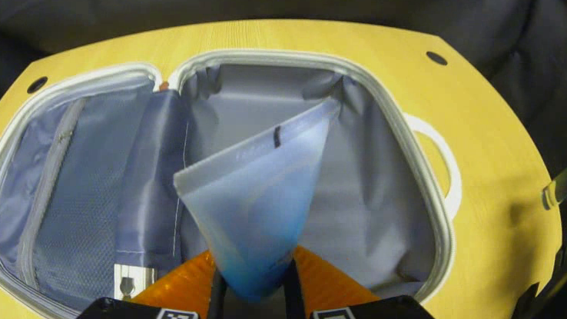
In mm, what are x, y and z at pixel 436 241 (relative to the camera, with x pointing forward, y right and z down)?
(142, 112, 69)

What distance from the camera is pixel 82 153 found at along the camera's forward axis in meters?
0.160

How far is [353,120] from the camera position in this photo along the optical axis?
0.845 ft

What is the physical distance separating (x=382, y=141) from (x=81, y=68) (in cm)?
50.7

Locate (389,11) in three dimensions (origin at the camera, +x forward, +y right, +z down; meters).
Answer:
(0.436, 0.265, -0.389)

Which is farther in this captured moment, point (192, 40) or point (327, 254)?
point (192, 40)

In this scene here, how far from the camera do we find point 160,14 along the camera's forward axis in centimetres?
36.0

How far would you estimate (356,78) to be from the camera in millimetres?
243

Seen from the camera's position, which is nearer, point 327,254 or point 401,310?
point 401,310

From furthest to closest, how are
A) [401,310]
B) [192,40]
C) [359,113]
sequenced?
[192,40] > [359,113] > [401,310]

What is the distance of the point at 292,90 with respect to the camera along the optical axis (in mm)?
274

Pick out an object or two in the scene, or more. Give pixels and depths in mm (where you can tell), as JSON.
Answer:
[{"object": "open suitcase", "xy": [383, 204], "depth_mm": 195}, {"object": "tube", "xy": [253, 197]}]

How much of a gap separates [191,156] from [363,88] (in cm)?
19.1

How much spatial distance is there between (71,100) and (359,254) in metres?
0.340

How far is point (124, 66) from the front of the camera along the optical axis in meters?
0.200

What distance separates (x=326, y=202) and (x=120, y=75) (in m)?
0.254

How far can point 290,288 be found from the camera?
0.099 metres

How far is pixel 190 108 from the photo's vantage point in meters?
0.226
